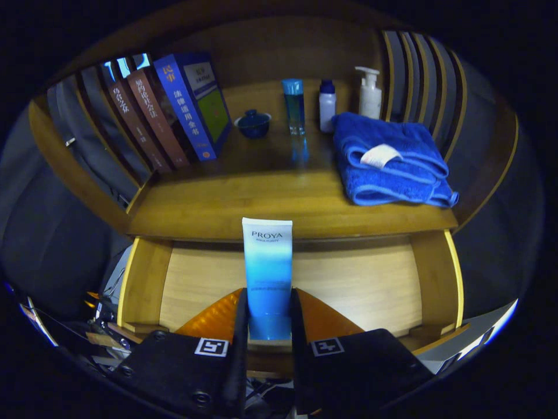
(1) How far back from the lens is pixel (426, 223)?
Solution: Around 22.8cm
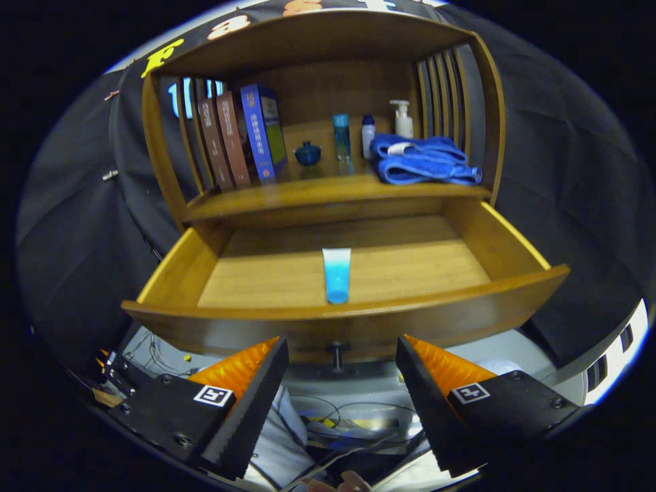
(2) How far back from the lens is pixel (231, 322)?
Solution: Around 17.5cm
